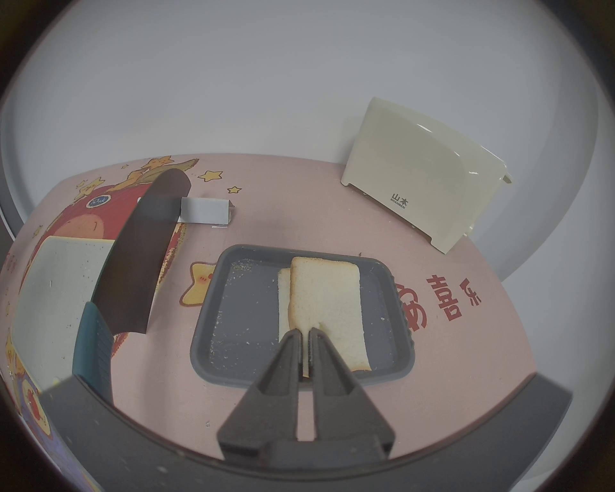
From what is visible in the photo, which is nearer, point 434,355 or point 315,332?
point 315,332

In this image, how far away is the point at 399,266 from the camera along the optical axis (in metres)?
0.18

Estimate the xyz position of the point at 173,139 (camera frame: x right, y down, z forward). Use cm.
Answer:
(-29.2, -23.3, 26.0)

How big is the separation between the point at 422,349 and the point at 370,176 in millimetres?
250

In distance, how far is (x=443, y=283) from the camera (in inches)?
7.02

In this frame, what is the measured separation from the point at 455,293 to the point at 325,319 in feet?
0.66

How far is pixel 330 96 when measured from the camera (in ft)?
0.85

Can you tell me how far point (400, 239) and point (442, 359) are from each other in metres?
0.16

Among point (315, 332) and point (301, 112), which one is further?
point (301, 112)

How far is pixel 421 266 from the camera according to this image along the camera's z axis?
191 mm

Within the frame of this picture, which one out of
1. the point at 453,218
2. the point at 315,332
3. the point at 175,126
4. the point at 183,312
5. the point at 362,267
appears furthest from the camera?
the point at 175,126

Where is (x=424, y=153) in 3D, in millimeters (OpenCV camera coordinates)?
(160, -125, 178)

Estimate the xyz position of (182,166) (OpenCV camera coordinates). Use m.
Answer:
(-0.238, -0.152, 0.253)

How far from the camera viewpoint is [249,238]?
16.9 centimetres

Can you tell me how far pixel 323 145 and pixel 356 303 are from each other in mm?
350

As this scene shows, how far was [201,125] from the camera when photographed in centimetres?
25.8

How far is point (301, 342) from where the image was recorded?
0.267ft

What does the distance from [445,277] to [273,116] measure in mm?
410

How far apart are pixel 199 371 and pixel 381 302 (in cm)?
15.4

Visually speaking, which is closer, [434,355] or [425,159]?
[434,355]

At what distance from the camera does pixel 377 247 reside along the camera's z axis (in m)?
0.20

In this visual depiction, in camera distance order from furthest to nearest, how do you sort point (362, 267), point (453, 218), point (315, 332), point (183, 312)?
1. point (453, 218)
2. point (362, 267)
3. point (183, 312)
4. point (315, 332)

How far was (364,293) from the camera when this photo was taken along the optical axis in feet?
0.49
